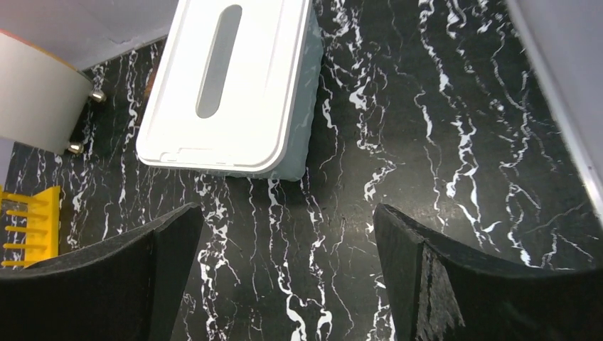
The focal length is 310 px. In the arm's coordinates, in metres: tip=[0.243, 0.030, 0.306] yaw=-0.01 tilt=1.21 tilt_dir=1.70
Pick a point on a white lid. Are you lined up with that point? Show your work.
White lid: at (233, 141)
Spot straight below the gripper: (373, 249)
Offset right in the picture ≈ -0.126 m
Offset up in the picture ≈ 0.116 m
Picture right, in the arm's axes = (cos(yaw), sin(yaw)) = (cos(-0.01), sin(-0.01)) = (1.000, -0.010)
Picture up, in the arm's axes = (-sin(yaw), cos(yaw)) = (0.010, 1.000)
Move = offset right * picture right + offset up * picture up = -0.126 * (1.000, -0.010) + 0.116 * (0.010, 1.000) = (-0.125, 0.117) m
Goal = tip + move = (0.243, 0.030) + (-0.125, 0.117) = (0.118, 0.147) m
Distance to move = sqrt((-0.125)^2 + 0.117^2) = 0.171 m
Lined up (within 0.02 m)? 0.171 >= 0.02, so no
